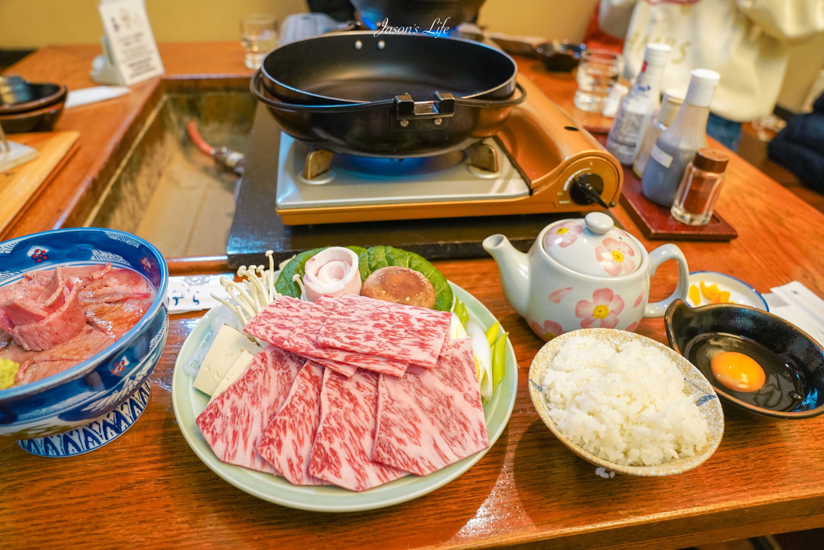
Operator: The raw beef slice at pixel <431, 414> — depth? (Unit: cm) Answer in a sentence.
Robot: I'd estimate 38.1 cm.
Operator: depth of the bowl of white rice at pixel <626, 402>
(Unit: cm) Tell me briefly.
Robot: Looks like 38.2 cm.
Operator: Depth estimate for the white condiment bottle at pixel <679, 139>, please. (Unit: cm) Tell me briefly.
Robot: Somewhere near 63.2 cm.
Operator: Give me the range from the camera to the green ceramic plate at pixel <332, 495>. (Unit: cm) Answer in a sentence.
Robot: The depth is 34.8 cm.
Operator: distance camera the white teapot
(Unit: cm) Answer in a sentence.
Robot: The depth is 44.4 cm.
